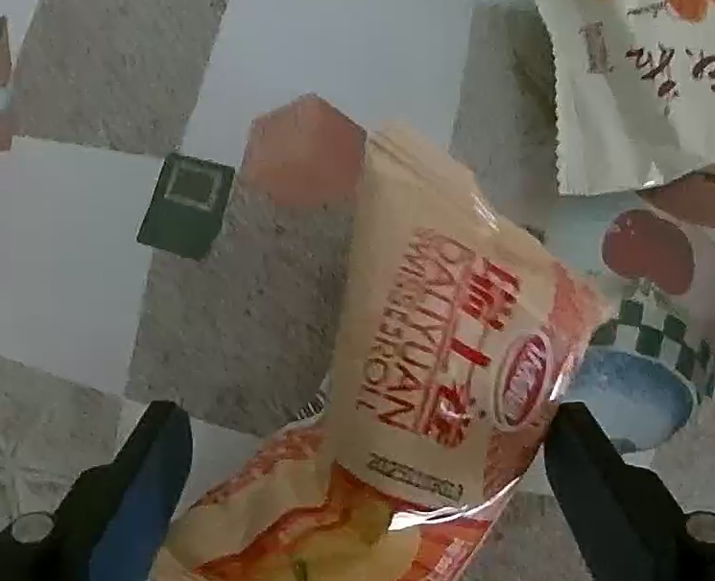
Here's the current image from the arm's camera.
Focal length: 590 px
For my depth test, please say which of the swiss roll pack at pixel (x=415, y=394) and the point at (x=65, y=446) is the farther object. The point at (x=65, y=446).
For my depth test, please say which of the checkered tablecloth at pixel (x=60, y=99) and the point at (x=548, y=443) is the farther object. The checkered tablecloth at pixel (x=60, y=99).
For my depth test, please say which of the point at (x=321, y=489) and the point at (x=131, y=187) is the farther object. The point at (x=131, y=187).
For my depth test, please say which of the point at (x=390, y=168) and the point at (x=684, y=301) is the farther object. The point at (x=684, y=301).
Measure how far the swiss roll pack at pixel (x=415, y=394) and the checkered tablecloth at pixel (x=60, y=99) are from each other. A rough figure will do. 128 mm.
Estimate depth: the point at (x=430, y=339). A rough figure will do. 101 mm.
